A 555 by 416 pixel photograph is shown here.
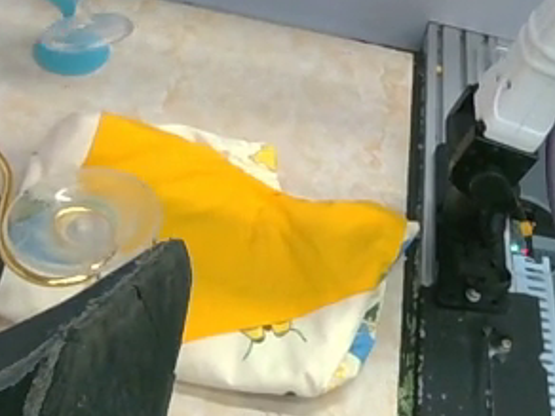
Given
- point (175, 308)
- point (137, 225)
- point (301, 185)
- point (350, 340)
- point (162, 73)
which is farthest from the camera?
point (162, 73)

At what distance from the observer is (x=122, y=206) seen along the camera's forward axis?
0.367 meters

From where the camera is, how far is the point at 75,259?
34.9 cm

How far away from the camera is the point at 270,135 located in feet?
2.509

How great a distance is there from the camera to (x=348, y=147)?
76.8 cm

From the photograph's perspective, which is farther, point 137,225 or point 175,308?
point 137,225

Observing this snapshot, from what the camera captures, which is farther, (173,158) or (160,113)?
(160,113)

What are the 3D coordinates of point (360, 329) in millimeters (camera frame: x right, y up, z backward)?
(68, -98, -607)

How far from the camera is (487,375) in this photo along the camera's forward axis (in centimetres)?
62.0

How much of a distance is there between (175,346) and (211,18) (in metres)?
0.770

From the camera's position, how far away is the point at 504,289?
0.664 metres

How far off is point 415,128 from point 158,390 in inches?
27.64

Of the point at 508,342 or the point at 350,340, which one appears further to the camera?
the point at 508,342

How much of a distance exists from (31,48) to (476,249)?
50.2 centimetres

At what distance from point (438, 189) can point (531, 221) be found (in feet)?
0.328

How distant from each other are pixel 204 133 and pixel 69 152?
125mm

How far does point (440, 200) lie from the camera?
27.97 inches

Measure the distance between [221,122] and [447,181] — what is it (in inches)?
9.38

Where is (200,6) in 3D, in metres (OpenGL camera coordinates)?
(-0.089, 0.238, -0.883)

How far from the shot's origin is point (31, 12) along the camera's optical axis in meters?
0.838

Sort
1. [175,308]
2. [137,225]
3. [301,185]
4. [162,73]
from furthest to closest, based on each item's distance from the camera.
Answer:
[162,73]
[301,185]
[137,225]
[175,308]

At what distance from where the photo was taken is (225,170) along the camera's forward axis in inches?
26.74

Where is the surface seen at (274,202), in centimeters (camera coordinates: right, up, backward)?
(-0.1, 0.6, -67.0)
